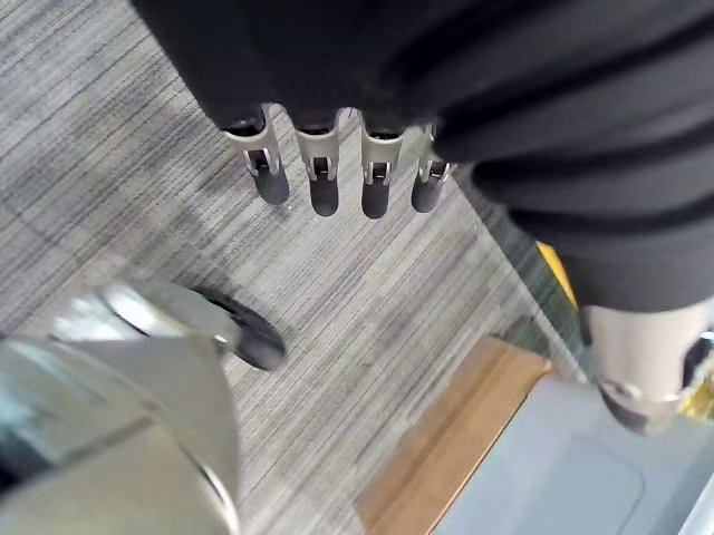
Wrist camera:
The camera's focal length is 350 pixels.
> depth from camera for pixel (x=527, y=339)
90.7 cm.
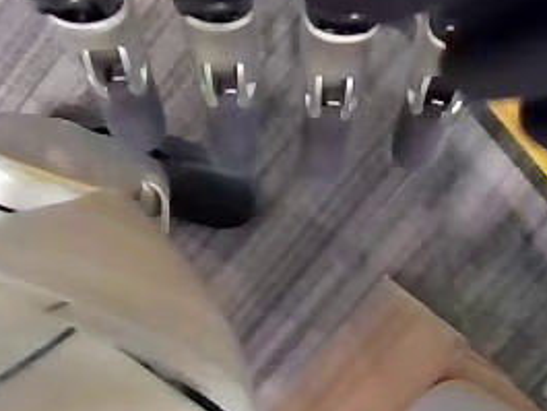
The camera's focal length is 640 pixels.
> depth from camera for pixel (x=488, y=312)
65.6 cm.
